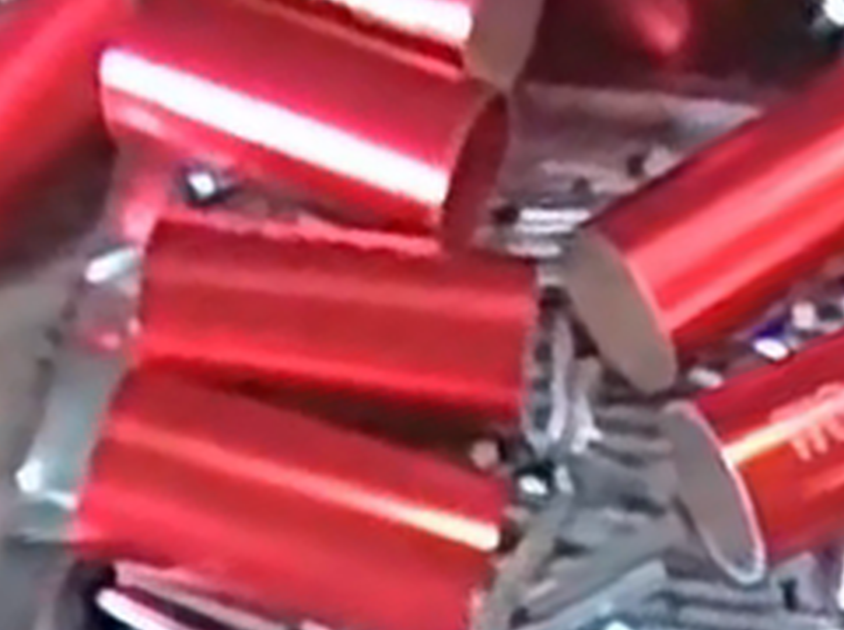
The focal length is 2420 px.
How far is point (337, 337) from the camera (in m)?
0.369
